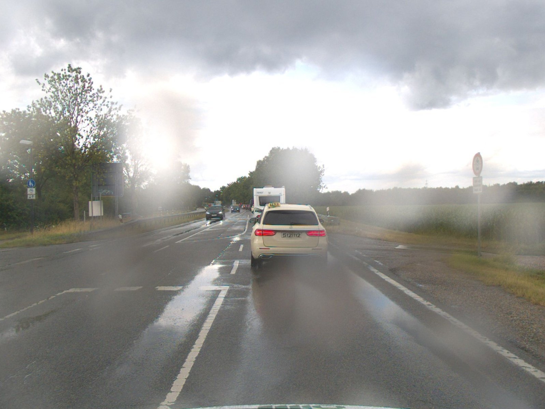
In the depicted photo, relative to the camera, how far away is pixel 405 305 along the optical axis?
8.31 metres

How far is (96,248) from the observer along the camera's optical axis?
21519mm

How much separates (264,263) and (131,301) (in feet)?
13.5

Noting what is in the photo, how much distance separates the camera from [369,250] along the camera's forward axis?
60.2 ft

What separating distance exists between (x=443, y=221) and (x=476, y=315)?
83.5 feet

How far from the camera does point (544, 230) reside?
965 inches

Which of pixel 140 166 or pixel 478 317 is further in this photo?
pixel 140 166

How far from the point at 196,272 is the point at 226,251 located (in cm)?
537

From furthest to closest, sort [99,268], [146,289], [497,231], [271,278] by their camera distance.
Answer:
1. [497,231]
2. [99,268]
3. [271,278]
4. [146,289]

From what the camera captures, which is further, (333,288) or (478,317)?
(333,288)

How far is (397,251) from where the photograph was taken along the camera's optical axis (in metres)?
18.9

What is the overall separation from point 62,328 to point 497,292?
7.67 meters

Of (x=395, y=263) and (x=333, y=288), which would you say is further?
(x=395, y=263)

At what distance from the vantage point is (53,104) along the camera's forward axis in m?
42.5

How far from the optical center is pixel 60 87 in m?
41.7

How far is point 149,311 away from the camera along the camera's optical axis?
310 inches

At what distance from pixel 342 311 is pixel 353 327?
97 cm

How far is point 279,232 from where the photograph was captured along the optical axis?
12328 mm

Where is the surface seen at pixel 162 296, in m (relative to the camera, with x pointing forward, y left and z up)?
(9.16, 1.83, -1.46)

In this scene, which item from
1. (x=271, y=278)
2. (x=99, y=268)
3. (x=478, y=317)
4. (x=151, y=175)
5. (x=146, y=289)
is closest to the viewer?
(x=478, y=317)

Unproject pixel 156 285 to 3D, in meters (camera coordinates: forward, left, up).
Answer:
(10.41, 2.19, -1.47)

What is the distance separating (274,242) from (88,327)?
590 cm

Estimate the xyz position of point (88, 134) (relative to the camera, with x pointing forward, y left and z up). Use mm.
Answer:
(45783, 15299, 5586)
